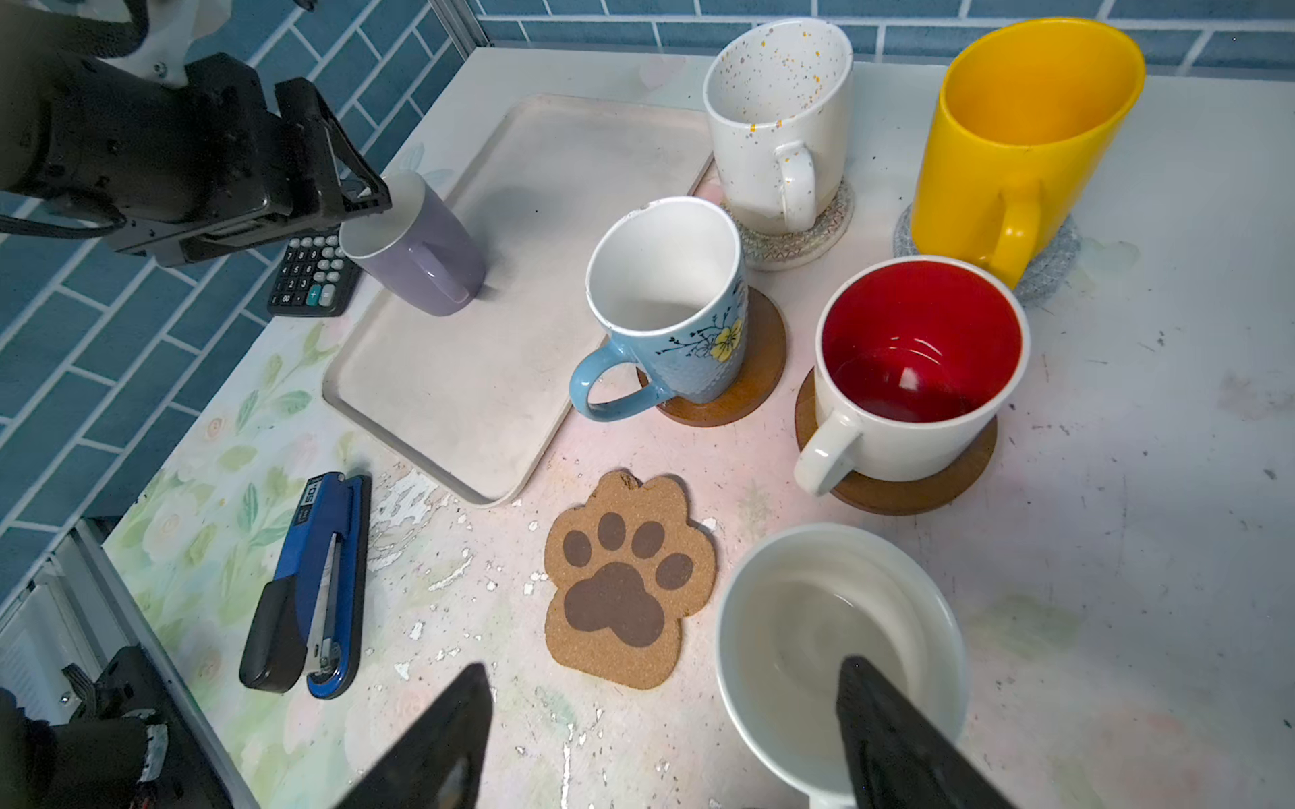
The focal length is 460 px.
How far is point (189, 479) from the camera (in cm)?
46.8
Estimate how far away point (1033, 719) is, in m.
0.218
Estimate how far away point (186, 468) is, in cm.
47.7
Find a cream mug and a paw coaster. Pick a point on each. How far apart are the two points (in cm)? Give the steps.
Cream mug: pixel (827, 632), depth ≈ 24.5 cm
Paw coaster: pixel (628, 578), depth ≈ 29.4 cm
Gap in the image plane ≈ 11.0 cm
Depth gap = 29.4 - 24.5 = 4.9 cm
Straight-line distance = √(gap in the image plane² + depth gap²) = √(11.0² + 4.9²) = 12.0 cm
